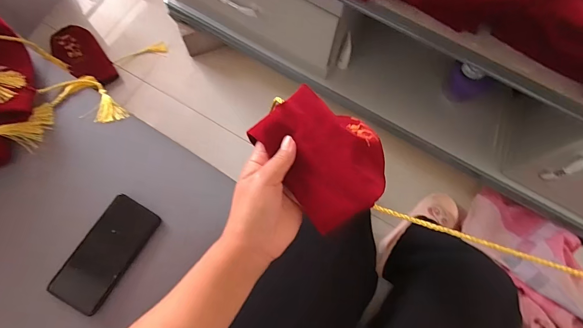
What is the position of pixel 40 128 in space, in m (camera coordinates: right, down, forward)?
(-0.393, -0.056, 0.527)

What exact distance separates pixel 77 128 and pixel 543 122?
93.6cm

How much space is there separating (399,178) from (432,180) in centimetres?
8.8

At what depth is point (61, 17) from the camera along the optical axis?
1057 millimetres

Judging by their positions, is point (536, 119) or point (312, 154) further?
point (536, 119)

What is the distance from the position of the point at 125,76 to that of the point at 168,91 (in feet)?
0.425

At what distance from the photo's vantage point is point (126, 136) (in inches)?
20.68

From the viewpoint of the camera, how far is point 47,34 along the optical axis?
1.030 metres

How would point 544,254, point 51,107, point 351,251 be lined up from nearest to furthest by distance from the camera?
point 351,251, point 51,107, point 544,254

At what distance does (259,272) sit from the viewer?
0.323 m

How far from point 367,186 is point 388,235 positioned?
2.048ft

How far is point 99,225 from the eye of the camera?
0.487m

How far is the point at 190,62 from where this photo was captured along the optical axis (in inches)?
42.27

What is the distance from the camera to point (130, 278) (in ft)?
1.623

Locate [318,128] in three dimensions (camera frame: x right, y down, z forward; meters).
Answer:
(0.028, -0.037, 0.350)

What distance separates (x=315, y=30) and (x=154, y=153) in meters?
0.435

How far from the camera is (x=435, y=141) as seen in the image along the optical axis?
939 millimetres

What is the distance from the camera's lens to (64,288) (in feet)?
1.525

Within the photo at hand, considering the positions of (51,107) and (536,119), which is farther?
(536,119)

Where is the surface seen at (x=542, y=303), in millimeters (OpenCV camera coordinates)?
(559, 310, 750)

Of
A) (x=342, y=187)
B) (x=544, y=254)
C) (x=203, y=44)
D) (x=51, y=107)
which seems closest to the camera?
(x=342, y=187)

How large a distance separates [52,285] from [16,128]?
9.53 inches

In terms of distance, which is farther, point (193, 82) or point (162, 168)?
point (193, 82)
